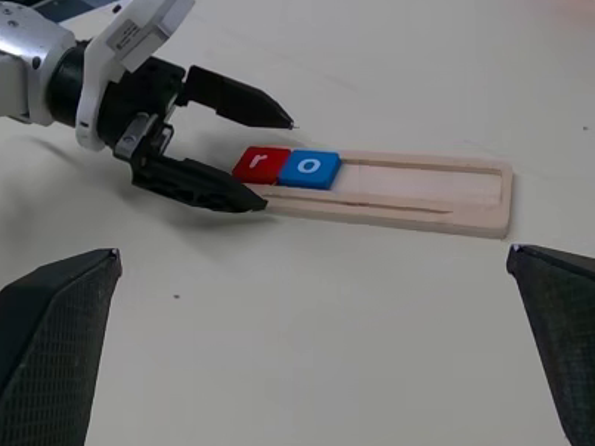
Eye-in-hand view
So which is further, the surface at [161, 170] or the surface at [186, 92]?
Of the surface at [161, 170] and the surface at [186, 92], the one sitting further away is the surface at [186, 92].
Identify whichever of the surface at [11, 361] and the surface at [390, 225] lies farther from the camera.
Between the surface at [11, 361] and the surface at [390, 225], the object deeper in the scene is the surface at [390, 225].
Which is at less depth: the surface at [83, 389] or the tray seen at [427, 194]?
The surface at [83, 389] and the tray seen at [427, 194] differ in depth, and the closer of them is the surface at [83, 389].
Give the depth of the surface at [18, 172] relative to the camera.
Measured from the camera, the surface at [18, 172] is 41.8 centimeters away.
